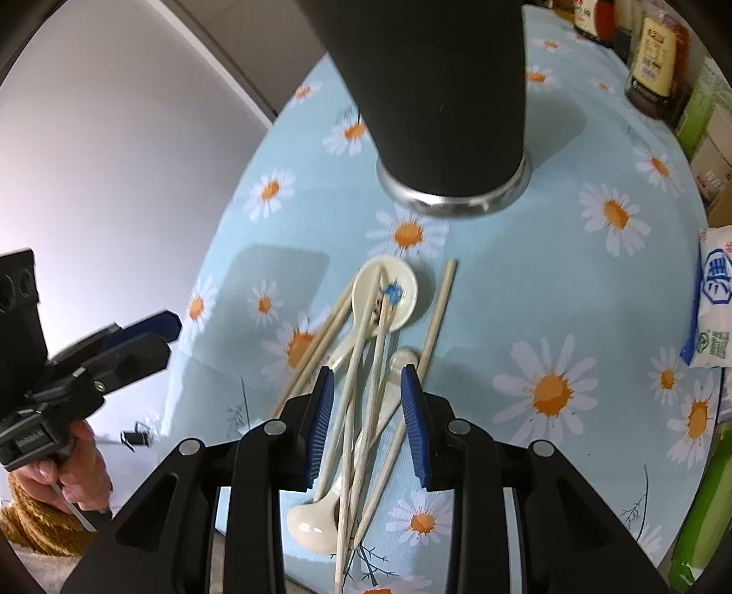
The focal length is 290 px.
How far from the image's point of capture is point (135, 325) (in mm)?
120

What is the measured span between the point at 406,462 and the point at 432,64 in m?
0.196

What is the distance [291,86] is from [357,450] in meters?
1.622

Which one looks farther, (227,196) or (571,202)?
(227,196)

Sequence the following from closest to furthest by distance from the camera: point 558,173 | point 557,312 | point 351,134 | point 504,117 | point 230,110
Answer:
point 504,117 < point 557,312 < point 558,173 < point 351,134 < point 230,110

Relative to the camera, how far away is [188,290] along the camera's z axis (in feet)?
4.085

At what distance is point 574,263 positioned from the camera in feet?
0.461

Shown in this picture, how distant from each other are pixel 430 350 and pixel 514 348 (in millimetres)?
48

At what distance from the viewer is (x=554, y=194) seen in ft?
0.514

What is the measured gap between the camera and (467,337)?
153 millimetres

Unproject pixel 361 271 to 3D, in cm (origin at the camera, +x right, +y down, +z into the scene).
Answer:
(-0.3, -1.5, 17.3)

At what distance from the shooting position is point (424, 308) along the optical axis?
6.57 inches

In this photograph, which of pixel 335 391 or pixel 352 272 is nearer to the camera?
pixel 335 391

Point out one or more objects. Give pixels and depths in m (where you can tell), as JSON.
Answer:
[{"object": "daisy-print tablecloth", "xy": [553, 274], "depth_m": 0.144}, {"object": "salt bag", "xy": [716, 303]}, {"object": "tall dark utensil holder", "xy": [437, 88], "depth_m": 0.096}]

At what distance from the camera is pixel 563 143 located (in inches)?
6.45

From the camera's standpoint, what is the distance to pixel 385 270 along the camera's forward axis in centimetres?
16.8

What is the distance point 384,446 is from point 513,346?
0.093 metres

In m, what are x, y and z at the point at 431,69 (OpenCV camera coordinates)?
(0.027, -0.093, 0.087)
